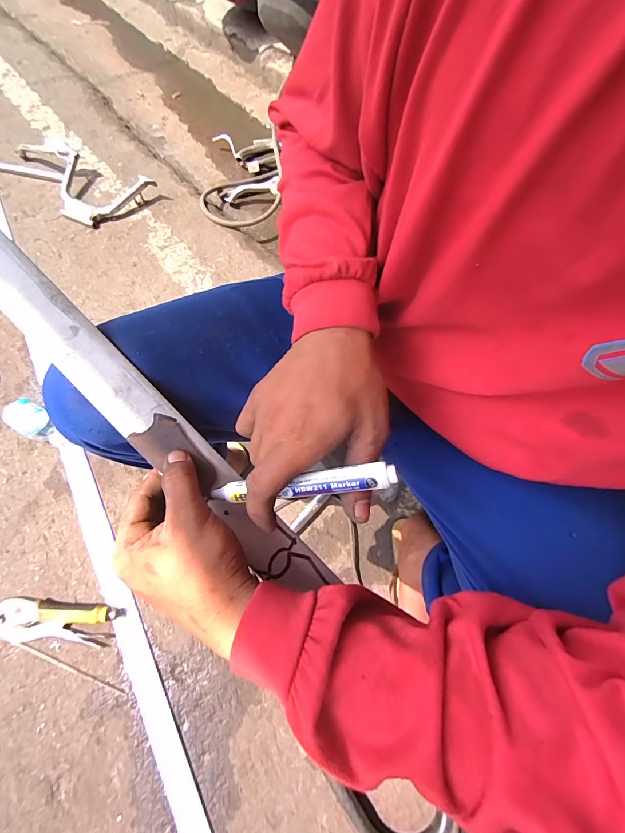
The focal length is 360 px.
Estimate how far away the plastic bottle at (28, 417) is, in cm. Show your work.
Edges: (5, 405), (51, 435)
Physical size ≈ 11.2 cm
Size in the image = √((51 − 5)² + (435 − 405)²) = 55 px
Distance from the camera = focal length × physical size / size in the image = 360 × 11.2 / 55 = 73.3 cm
